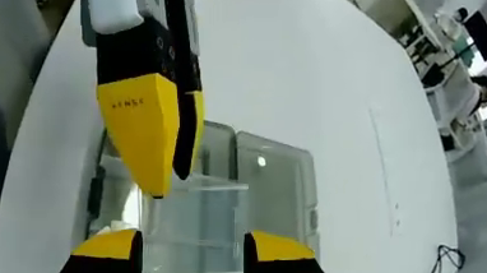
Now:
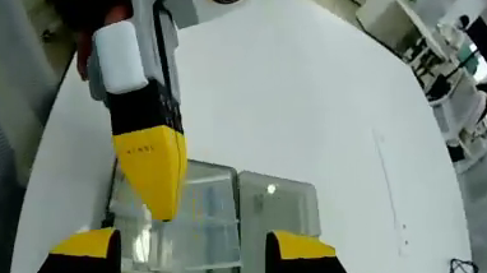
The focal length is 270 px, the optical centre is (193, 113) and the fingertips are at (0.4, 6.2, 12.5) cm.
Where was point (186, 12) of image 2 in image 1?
out of view
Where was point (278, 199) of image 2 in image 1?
[275, 164]
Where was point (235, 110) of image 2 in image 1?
[233, 71]
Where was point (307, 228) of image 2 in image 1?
[304, 195]
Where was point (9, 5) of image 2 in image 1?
out of view
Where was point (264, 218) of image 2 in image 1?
[261, 182]
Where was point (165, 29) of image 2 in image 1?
out of view
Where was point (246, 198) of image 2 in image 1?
[243, 159]
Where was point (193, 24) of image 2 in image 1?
out of view
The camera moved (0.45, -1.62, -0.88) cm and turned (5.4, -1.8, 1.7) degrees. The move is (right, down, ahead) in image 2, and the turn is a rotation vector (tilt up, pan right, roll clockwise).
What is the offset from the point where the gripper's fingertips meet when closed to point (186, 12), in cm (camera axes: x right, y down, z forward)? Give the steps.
Same point in image 1: out of view, so can't triangulate
Estimated depth: about 16.8 cm
Right of the camera: about -0.4 cm
Down from the camera: about -6.6 cm
From the fingertips = (right, down, depth) - fingertips = (-0.4, -6.6, 16.8) - (0.4, 6.2, 12.5) = (-0.8, -12.8, 4.3) cm
Between the fingers? no
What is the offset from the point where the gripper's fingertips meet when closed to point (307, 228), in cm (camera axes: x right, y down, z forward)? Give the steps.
Same point in image 1: (304, 195)
Lens distortion: too large to triangulate
Estimated depth: about 27.0 cm
Right of the camera: about 13.1 cm
Down from the camera: about 13.2 cm
From the fingertips = (right, down, depth) - fingertips = (13.1, 13.2, 27.0) - (0.4, 6.2, 12.5) = (12.7, 7.0, 14.5) cm
Between the fingers? no
